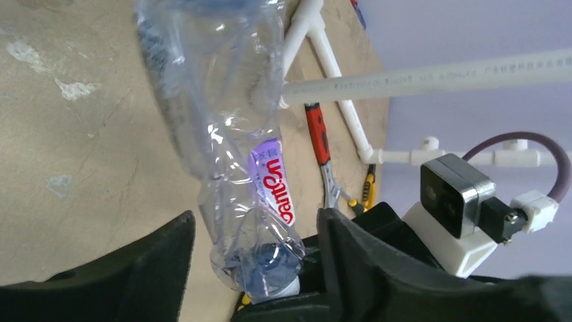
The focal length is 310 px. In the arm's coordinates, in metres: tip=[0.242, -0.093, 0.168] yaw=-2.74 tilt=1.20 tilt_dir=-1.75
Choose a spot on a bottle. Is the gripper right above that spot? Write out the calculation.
Bottle: at (242, 152)
Where the gripper would land: (244, 210)
Gap right in the image ≈ -0.005 m
Gap up in the image ≈ 0.028 m
Image right, in the arm's axes = (cos(yaw), sin(yaw)) = (cos(-2.74), sin(-2.74)) = (-0.920, -0.391)
Image up, in the arm's axes = (-sin(yaw), cos(yaw)) = (0.391, -0.920)
Move = gap right × image right + gap up × image up = -0.005 × (-0.920, -0.391) + 0.028 × (0.391, -0.920) = (0.016, -0.024) m
New position = tip + move = (0.242, -0.093) + (0.016, -0.024) = (0.258, -0.117) m
Distance to move = √(0.016² + (-0.024)²) = 0.029 m
Lined up (within 0.02 m)? 0.029 ≥ 0.02, so no
